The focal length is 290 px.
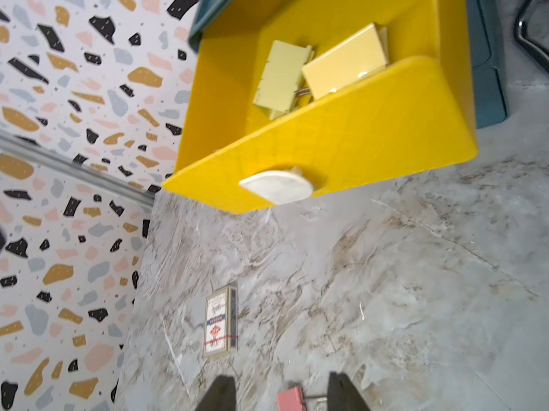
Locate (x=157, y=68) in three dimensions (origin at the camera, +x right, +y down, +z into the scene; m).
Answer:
(-0.214, -0.234, 0.554)

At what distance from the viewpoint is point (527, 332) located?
19.7 cm

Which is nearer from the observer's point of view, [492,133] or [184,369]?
[492,133]

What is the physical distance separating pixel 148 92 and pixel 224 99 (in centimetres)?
42.1

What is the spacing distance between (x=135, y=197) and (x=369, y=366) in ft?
2.595

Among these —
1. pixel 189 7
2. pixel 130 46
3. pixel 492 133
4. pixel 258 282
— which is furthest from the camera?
pixel 130 46

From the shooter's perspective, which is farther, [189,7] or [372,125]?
[189,7]

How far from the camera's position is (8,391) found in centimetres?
56.3

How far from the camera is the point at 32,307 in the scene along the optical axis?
633 mm

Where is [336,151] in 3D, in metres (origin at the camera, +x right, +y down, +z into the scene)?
(0.030, -0.023, 0.137)

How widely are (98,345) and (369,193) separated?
0.721 m

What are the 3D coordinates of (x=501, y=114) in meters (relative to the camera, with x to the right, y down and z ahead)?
(0.198, -0.074, 0.250)

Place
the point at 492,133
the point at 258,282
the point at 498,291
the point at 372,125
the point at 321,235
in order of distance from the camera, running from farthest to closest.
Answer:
the point at 258,282 → the point at 321,235 → the point at 492,133 → the point at 498,291 → the point at 372,125

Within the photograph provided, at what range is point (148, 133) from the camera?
690mm

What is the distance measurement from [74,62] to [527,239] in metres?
0.697

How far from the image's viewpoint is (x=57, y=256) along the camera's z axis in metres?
0.697

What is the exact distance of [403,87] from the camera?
0.097 meters

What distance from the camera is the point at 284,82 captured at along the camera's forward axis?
0.220m

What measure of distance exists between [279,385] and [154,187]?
68.5cm

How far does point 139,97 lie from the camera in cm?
60.7

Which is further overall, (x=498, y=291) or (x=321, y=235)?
(x=321, y=235)

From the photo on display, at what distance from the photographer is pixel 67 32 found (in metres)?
0.503

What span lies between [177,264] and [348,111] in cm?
57.5
